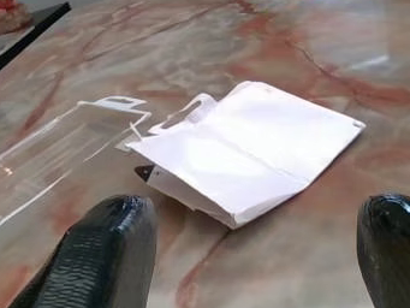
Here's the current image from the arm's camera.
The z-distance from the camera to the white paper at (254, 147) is 26.6 cm.
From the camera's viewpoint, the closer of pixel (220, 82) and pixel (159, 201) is pixel (159, 201).
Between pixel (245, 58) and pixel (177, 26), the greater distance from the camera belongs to pixel (177, 26).
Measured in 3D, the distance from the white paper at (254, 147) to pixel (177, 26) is 33.6 cm.
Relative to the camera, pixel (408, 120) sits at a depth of 26.4 cm.
